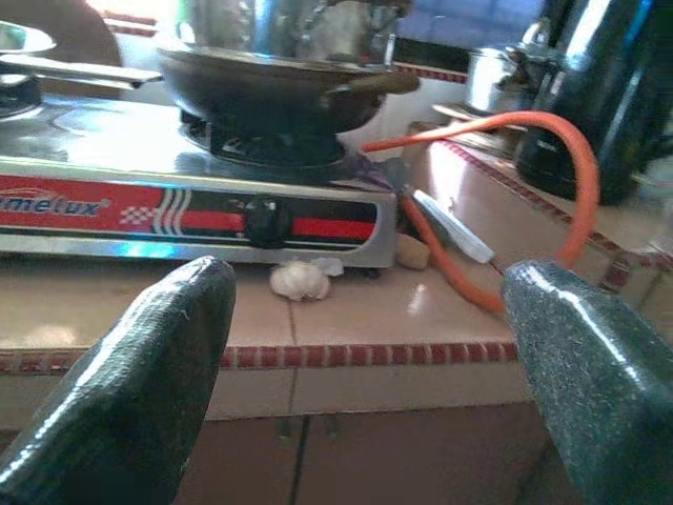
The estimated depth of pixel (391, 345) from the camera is 384 mm.
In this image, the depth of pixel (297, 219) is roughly 426 mm.
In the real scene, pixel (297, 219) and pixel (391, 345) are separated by 154 mm, point to point.
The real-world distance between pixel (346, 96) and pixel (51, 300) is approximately 339 mm.
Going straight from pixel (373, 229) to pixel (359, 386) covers 161 mm.
